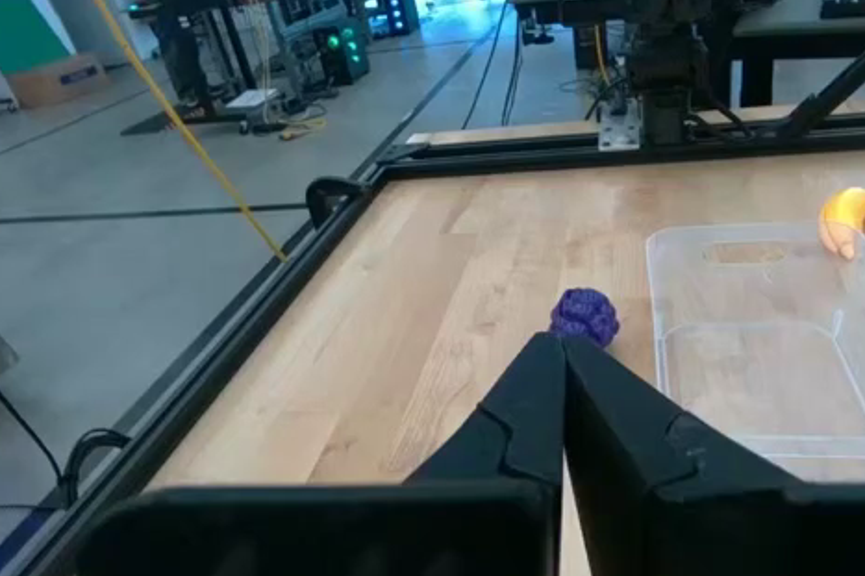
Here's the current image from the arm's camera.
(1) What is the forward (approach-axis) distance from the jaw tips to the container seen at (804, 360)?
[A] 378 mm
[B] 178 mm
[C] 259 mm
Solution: C
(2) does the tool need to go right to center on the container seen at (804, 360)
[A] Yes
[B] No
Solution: A
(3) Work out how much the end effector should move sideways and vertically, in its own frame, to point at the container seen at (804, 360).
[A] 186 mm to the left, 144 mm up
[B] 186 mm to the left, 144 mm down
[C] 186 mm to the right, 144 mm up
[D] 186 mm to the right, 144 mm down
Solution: D
